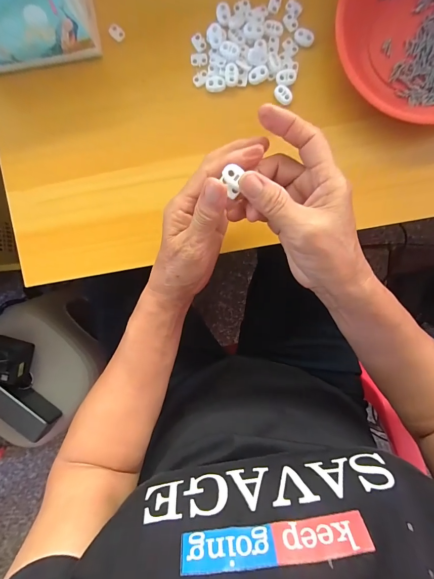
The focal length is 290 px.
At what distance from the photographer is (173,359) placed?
32.4 cm

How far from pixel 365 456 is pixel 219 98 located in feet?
1.228

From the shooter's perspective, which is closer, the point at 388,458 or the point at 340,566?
the point at 340,566

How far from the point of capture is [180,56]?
0.327m

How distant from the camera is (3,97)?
0.325m

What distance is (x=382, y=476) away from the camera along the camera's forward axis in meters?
0.195

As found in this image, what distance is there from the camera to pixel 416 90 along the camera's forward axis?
0.322 m

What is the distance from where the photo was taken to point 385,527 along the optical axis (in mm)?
169

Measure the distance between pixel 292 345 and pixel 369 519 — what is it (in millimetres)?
327

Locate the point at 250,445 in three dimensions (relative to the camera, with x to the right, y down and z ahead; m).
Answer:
(0.031, 0.142, 0.266)

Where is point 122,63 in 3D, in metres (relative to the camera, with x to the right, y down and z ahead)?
(-0.107, -0.256, 0.329)

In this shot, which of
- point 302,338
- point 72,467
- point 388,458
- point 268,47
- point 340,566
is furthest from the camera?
point 302,338

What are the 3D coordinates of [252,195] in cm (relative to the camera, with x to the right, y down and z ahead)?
(2.7, -7.3, 22.6)

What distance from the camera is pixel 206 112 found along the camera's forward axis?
0.334m

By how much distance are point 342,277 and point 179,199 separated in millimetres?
148

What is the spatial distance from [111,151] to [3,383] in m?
0.493

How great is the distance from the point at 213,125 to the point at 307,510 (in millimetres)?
368

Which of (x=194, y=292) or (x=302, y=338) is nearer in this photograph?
(x=194, y=292)

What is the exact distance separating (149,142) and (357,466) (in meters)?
0.364

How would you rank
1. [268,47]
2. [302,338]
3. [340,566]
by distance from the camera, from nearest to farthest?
1. [340,566]
2. [268,47]
3. [302,338]

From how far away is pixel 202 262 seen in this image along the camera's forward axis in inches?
9.98

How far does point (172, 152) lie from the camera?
1.095ft

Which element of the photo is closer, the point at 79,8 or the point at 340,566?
the point at 340,566
